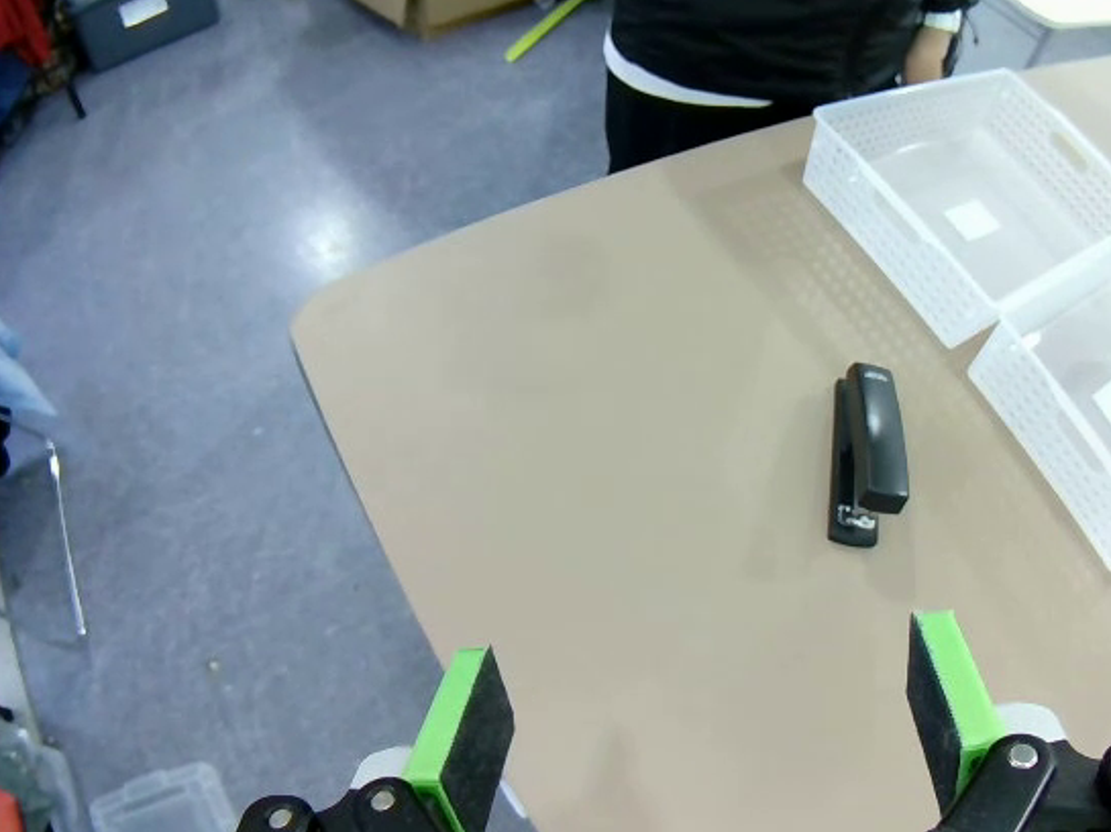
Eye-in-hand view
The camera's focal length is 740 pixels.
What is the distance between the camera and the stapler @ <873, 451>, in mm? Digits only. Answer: 428
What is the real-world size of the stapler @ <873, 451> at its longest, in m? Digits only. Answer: 0.119
